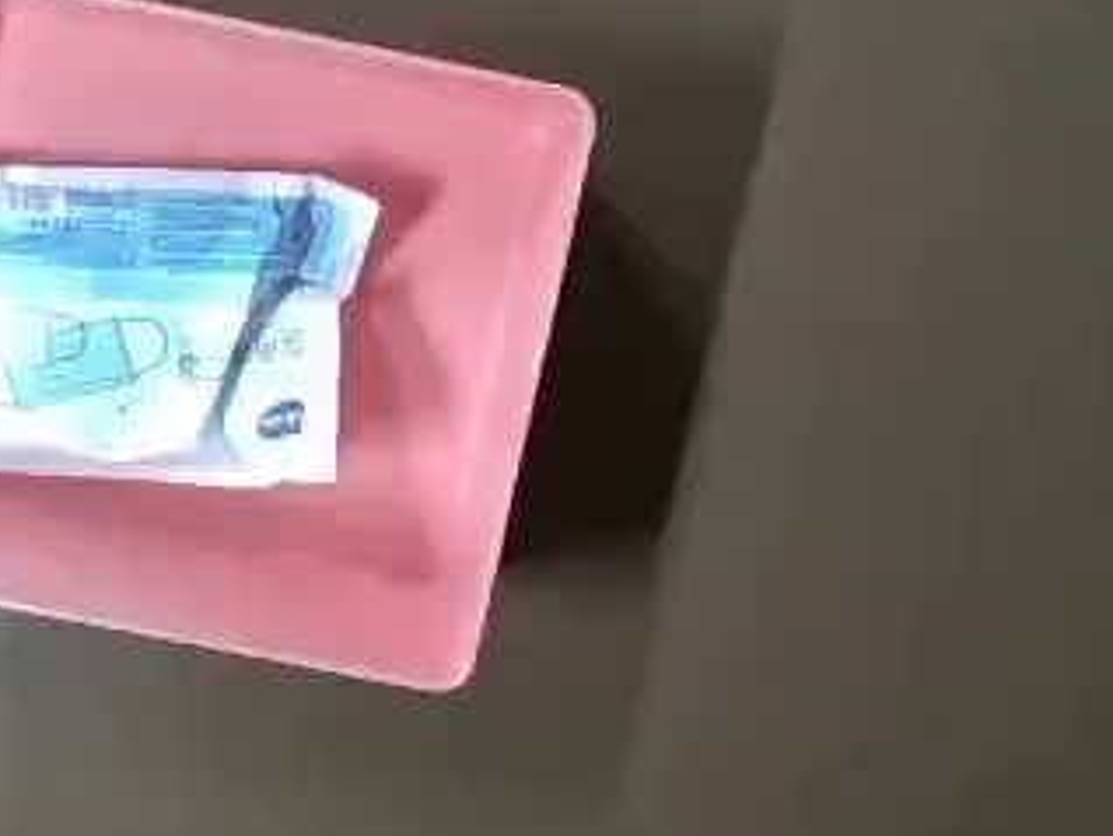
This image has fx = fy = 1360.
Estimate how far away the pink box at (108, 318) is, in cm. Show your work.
True size: about 26.2 cm
Endpoints: (49, 613), (170, 9)
Size in the image = sqrt((170 - 49)^2 + (613 - 9)^2) = 616 px
Distance = focal length * true size / size in the image = 1360 * 26.2 / 616 = 57.8 cm
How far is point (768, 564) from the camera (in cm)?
63.7
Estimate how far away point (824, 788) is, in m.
0.661
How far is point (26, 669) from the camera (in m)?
0.657
